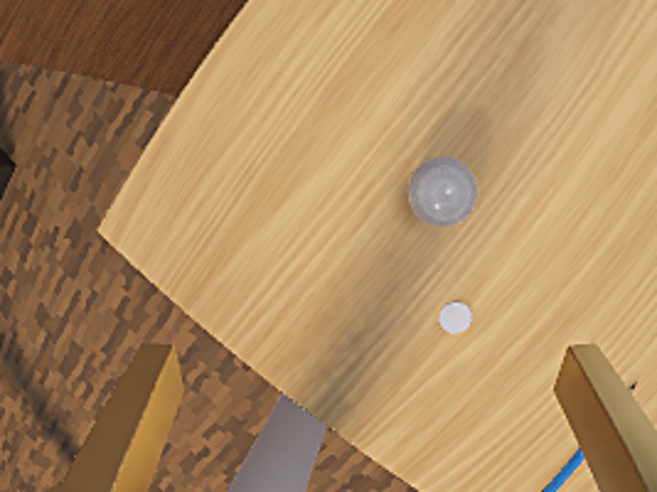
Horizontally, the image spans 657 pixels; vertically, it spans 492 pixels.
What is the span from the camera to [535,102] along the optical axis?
0.934ft

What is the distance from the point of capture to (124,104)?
1240mm

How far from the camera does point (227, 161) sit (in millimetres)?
325

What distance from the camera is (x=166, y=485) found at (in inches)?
57.68

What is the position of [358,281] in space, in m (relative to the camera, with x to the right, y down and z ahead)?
(0.020, 0.024, 0.326)

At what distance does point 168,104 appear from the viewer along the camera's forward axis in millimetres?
1219

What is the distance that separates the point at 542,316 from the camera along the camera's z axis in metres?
0.309

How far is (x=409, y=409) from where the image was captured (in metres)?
0.337

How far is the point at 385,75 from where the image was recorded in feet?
0.977

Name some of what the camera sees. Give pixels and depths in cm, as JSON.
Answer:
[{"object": "pencil", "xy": [564, 473], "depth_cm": 31.8}, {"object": "coin", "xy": [456, 318], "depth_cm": 31.7}, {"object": "ball", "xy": [441, 190], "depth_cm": 26.4}]
